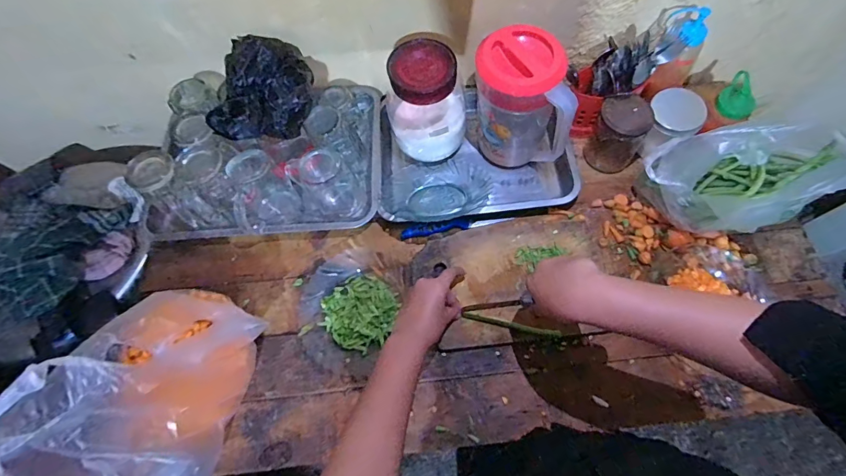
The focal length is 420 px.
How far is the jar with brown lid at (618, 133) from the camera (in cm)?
71.5
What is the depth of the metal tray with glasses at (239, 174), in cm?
70.2
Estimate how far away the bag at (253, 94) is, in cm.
64.6
